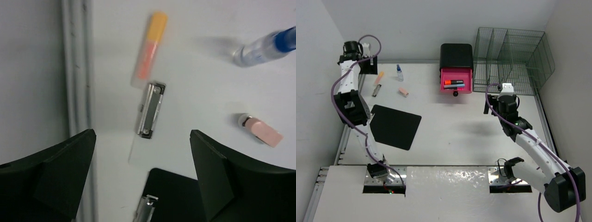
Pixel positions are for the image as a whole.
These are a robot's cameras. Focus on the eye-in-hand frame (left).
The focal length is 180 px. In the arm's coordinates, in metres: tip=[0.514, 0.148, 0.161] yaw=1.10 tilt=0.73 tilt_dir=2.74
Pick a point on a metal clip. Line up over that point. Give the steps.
Metal clip: pixel (150, 110)
Where the gripper would land: (152, 108)
Offset right in the picture ≈ -0.003 m
Offset up in the picture ≈ -0.003 m
Picture right, in the arm's axes = (cos(yaw), sin(yaw)) = (cos(1.10), sin(1.10)) = (0.454, 0.891)
Picture up, in the arm's axes = (-sin(yaw), cos(yaw)) = (-0.891, 0.454)
Move = offset right · picture right + offset up · picture up = -0.003 · (0.454, 0.891) + (-0.003) · (-0.891, 0.454) = (0.001, -0.004) m
Target = tip + move = (0.514, 0.148) + (0.001, -0.004) = (0.515, 0.144) m
Distance to move = √(0.001² + (-0.004)²) = 0.004 m
Lined up to begin with (within 0.02 m)? 0.004 < 0.02, so yes
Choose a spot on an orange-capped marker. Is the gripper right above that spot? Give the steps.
Orange-capped marker: pixel (148, 51)
Where the gripper would land: (152, 108)
Offset right in the picture ≈ -0.004 m
Offset up in the picture ≈ 0.091 m
Picture right, in the arm's axes = (cos(yaw), sin(yaw)) = (cos(1.10), sin(1.10)) = (0.454, 0.891)
Picture up, in the arm's axes = (-sin(yaw), cos(yaw)) = (-0.891, 0.454)
Move = offset right · picture right + offset up · picture up = -0.004 · (0.454, 0.891) + 0.091 · (-0.891, 0.454) = (-0.083, 0.038) m
Target = tip + move = (0.514, 0.148) + (-0.083, 0.038) = (0.431, 0.186) m
Distance to move = √((-0.083)² + 0.038²) = 0.091 m
Lined up (within 0.02 m)? 0.091 ≥ 0.02, so no
